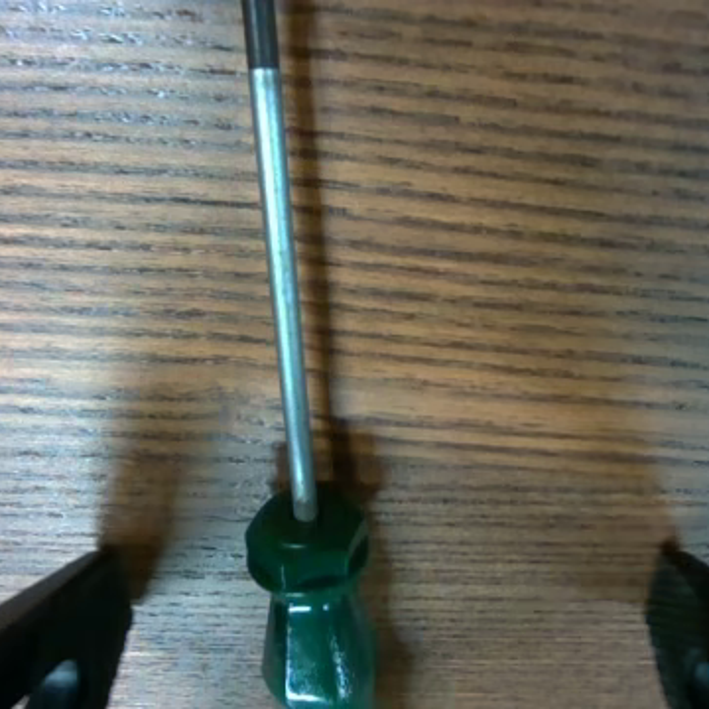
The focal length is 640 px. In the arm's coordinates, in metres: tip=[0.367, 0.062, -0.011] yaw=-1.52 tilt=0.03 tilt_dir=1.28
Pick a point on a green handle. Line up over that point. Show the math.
Green handle: at (306, 554)
Going straight down, the gripper lands at: (387, 582)
Gap right in the image ≈ -0.009 m
Gap up in the image ≈ 0.015 m
Image right, in the arm's axes = (cos(yaw), sin(yaw)) = (cos(-1.52), sin(-1.52)) = (0.051, -0.999)
Image up, in the arm's axes = (-sin(yaw), cos(yaw)) = (0.999, 0.051)
Move = gap right * image right + gap up * image up = -0.009 * (0.051, -0.999) + 0.015 * (0.999, 0.051) = (0.015, 0.010) m
Target = tip + move = (0.367, 0.062) + (0.015, 0.010) = (0.382, 0.072) m
Length of the move = sqrt(0.015^2 + 0.010^2) = 0.018 m
Lined up before the move (within 0.02 m)? 0.018 < 0.02, so yes
